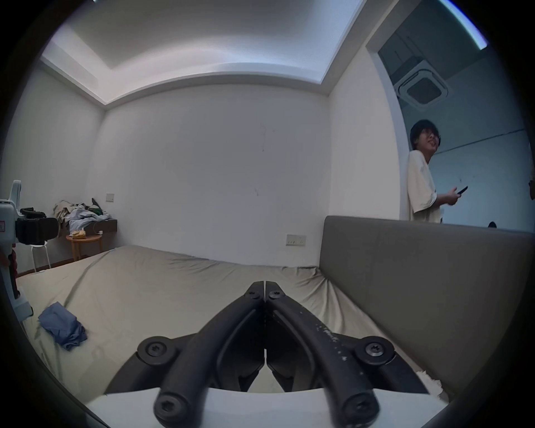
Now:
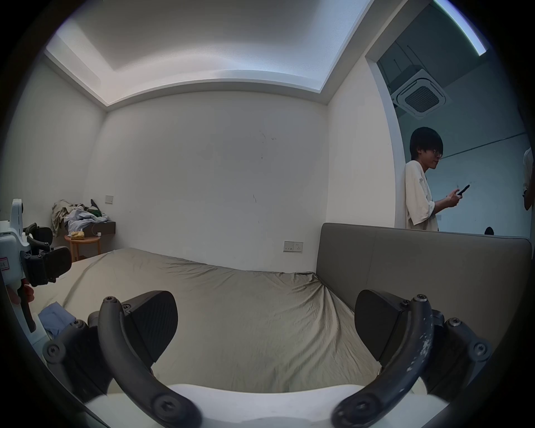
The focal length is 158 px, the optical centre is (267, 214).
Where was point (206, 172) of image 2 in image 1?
[207, 167]
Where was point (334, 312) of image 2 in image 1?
[338, 307]
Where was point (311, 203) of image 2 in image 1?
[314, 196]
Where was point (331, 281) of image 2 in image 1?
[334, 274]
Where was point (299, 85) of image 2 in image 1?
[299, 77]
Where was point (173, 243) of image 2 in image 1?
[175, 239]
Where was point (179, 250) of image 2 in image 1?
[181, 245]
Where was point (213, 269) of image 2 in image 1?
[215, 264]
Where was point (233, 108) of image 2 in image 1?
[233, 101]
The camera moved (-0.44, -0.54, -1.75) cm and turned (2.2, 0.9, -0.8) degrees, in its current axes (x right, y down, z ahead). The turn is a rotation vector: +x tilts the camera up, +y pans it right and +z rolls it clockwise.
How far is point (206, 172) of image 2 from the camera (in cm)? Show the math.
In image 1: (207, 167)
Lens distortion: small
Without the rotation = (207, 167) rotated by (-2.2, -0.9, 0.8) degrees = (205, 172)
Disparity in x = 205 - 206 = -1 px, too small to triangulate
Depth: about 136.8 cm
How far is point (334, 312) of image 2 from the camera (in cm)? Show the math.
In image 1: (338, 307)
Lens distortion: too large to triangulate
Depth: about 70.8 cm
